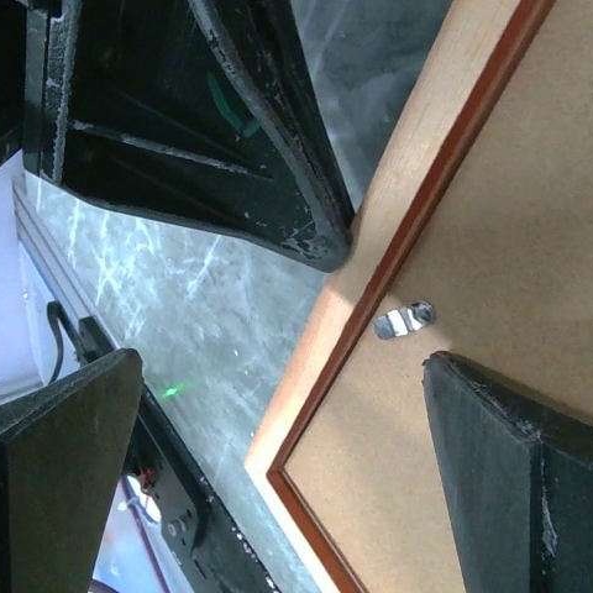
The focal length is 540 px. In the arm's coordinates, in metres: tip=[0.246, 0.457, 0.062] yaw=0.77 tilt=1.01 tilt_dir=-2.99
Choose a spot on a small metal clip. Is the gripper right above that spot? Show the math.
Small metal clip: pixel (404, 320)
Where the gripper would land: (375, 329)
Error right in the picture ≈ 0.012 m
Error up in the picture ≈ 0.007 m
Picture right, in the arm's axes = (cos(yaw), sin(yaw)) = (cos(0.77), sin(0.77)) = (0.718, 0.696)
Picture up, in the arm's axes = (-sin(yaw), cos(yaw)) = (-0.696, 0.718)
Move = error right × picture right + error up × picture up = 0.012 × (0.718, 0.696) + 0.007 × (-0.696, 0.718) = (0.004, 0.013) m
New position = tip + move = (0.246, 0.457) + (0.004, 0.013) = (0.250, 0.470) m
Distance to move = √(0.004² + 0.013²) = 0.014 m
Lined up (within 0.02 m)? 0.014 < 0.02, so yes
